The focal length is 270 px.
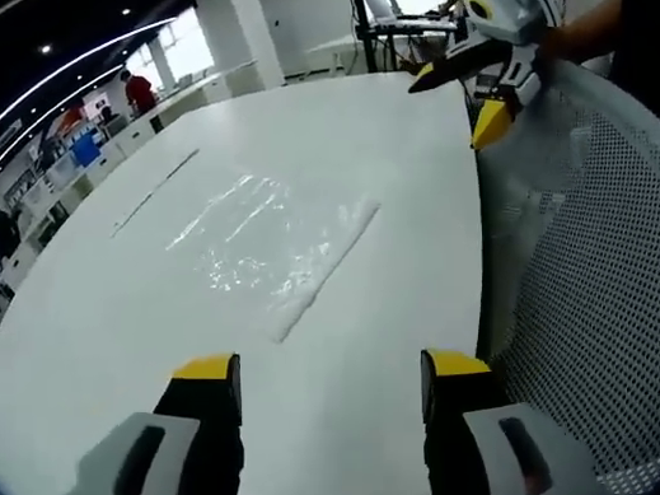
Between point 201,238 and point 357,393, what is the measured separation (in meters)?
0.268

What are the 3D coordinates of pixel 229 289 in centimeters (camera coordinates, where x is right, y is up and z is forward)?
(-9.9, -4.3, 25.3)

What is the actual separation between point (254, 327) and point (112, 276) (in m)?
0.301

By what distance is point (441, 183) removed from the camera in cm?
28.1

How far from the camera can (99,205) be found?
59.0 centimetres

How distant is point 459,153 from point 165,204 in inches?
19.36

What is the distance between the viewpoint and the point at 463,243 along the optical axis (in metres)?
0.221

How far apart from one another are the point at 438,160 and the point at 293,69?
196.98 inches

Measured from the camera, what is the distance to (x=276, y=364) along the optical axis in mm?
190

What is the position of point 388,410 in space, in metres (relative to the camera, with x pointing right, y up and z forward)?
(0.038, -0.107, 0.150)

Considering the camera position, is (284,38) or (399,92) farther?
(284,38)

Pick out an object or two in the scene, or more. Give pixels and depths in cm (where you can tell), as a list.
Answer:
- white table [106,345]
- clear plastic zip bag [265,243]
- thin strip [154,191]: 49.2 cm

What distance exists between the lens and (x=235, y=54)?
10.981 ft

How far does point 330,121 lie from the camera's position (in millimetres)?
479

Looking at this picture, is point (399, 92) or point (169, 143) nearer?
point (399, 92)

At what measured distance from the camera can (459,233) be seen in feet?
0.754

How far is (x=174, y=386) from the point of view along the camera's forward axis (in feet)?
0.252

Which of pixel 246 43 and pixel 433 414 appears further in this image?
pixel 246 43
